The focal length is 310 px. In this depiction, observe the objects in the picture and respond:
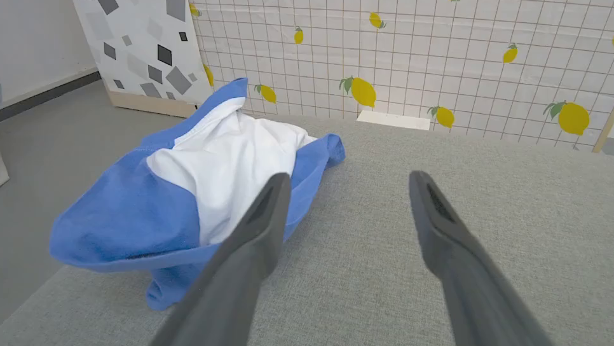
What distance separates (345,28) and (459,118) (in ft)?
1.423

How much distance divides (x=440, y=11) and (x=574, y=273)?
745 millimetres

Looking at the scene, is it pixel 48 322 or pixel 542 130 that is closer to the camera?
pixel 48 322

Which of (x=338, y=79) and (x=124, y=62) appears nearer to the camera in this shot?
(x=338, y=79)

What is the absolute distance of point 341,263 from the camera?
0.266 meters

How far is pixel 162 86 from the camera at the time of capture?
4.228 ft

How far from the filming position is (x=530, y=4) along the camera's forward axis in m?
0.679

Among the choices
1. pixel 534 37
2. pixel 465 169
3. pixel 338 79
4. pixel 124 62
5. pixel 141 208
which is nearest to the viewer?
pixel 141 208

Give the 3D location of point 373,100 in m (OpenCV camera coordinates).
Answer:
(0.212, -0.233, 0.981)

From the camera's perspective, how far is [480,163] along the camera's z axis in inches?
14.55

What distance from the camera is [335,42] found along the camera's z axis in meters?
0.918

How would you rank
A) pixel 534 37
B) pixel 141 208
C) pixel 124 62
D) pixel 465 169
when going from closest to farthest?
pixel 141 208 → pixel 465 169 → pixel 534 37 → pixel 124 62

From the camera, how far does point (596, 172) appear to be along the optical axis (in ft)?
1.116

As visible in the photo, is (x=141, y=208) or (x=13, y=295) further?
(x=13, y=295)

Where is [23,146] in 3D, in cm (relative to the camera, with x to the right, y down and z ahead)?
(-111.5, -10.5, 129.4)

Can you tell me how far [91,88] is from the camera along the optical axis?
173.3 centimetres

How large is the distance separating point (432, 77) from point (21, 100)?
1.790 meters

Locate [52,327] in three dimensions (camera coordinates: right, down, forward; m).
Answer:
(-0.195, 0.118, 0.253)

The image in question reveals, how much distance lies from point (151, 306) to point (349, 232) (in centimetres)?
17.1

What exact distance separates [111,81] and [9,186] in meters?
0.547

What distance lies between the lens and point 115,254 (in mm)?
231

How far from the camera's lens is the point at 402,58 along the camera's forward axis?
86.9cm

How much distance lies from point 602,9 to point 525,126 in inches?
12.96
